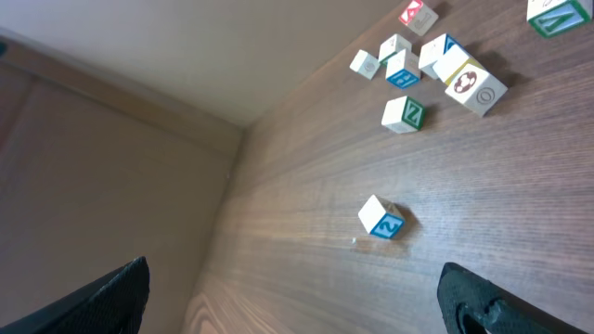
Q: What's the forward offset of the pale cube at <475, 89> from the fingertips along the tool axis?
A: 18.8 cm
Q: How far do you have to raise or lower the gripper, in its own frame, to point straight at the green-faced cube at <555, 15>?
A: Up: 8.2 cm
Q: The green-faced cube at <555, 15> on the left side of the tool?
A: No
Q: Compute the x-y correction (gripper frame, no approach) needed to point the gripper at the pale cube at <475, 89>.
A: Right: 15.3 cm and up: 2.5 cm
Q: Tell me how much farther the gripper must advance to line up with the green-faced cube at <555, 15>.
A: 18.6 cm
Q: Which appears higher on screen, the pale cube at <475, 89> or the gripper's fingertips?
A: The pale cube at <475, 89>
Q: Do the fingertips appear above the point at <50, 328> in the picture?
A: Yes
